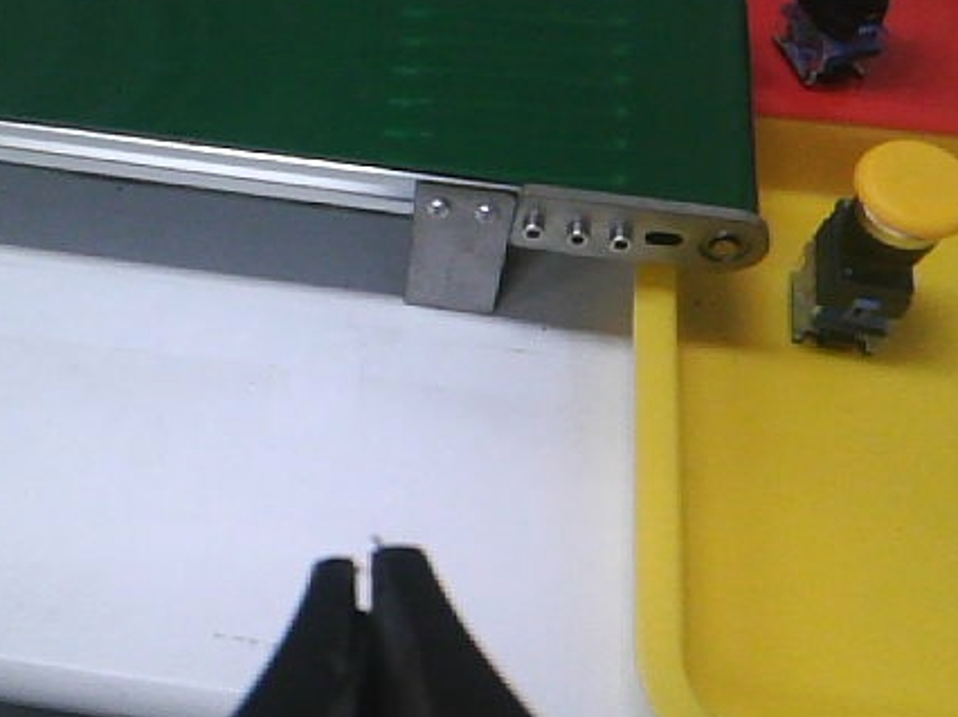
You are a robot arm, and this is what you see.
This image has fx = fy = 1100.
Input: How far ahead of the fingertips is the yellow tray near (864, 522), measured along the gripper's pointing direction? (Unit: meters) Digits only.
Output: 0.224
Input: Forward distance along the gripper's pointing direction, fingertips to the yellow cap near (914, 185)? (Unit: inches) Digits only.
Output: 9.6
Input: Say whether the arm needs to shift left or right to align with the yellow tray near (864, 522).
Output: right
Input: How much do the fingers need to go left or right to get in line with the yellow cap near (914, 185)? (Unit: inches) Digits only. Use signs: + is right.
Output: +6.6
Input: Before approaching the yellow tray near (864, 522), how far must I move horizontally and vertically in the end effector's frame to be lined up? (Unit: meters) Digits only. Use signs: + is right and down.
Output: (+0.161, +0.114)
